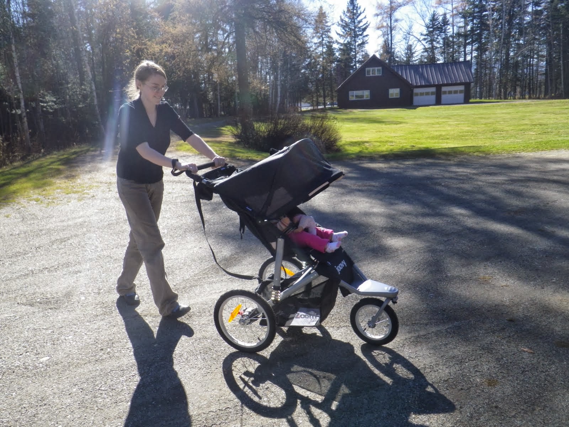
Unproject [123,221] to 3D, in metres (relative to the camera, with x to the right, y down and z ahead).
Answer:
(-2.67, 0.14, 8.01)

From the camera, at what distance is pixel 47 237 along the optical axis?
7301 millimetres

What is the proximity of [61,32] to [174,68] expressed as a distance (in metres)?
6.23

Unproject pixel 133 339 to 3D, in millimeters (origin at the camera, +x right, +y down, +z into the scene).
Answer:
(-1304, 1092, 4156)

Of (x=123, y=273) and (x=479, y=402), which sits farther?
(x=123, y=273)

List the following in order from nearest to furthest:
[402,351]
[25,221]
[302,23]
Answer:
[402,351] < [25,221] < [302,23]

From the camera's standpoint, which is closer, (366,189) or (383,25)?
(366,189)

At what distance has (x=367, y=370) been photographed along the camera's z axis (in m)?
3.51

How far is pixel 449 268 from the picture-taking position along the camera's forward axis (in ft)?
17.6

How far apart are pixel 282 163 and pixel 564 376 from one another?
2477 mm

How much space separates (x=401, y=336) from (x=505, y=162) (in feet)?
31.5

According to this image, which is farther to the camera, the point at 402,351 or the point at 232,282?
the point at 232,282

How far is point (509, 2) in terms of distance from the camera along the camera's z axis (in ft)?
199

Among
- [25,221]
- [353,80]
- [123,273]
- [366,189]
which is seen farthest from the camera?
[353,80]

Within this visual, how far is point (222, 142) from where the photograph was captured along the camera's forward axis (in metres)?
19.7

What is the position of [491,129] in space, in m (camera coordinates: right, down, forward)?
(10.25, -4.15, 23.84)

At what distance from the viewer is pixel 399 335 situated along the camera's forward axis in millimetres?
3996

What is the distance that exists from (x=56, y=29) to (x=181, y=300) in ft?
81.8

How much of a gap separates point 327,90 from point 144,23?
144 ft

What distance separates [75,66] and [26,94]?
8.92 metres

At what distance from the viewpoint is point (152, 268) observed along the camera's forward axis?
429cm

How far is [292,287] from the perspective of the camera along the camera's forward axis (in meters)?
3.88

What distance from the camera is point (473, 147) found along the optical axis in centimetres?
1495
